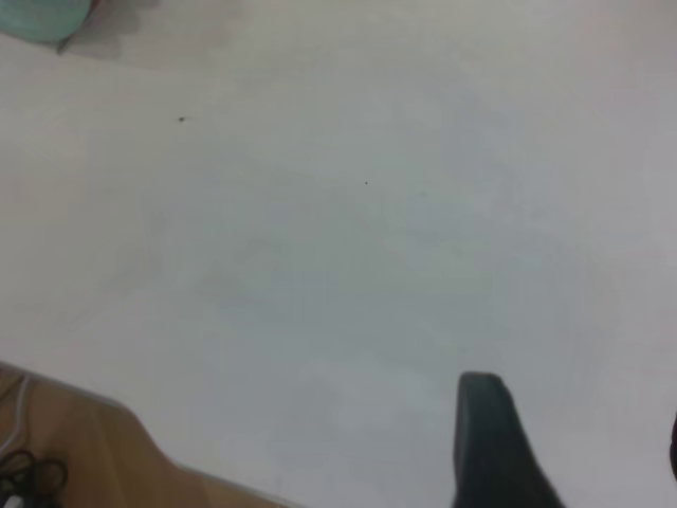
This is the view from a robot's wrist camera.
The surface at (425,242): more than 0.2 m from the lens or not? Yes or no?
yes
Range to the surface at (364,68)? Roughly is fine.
about 0.60 m
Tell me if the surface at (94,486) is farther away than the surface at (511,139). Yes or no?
yes
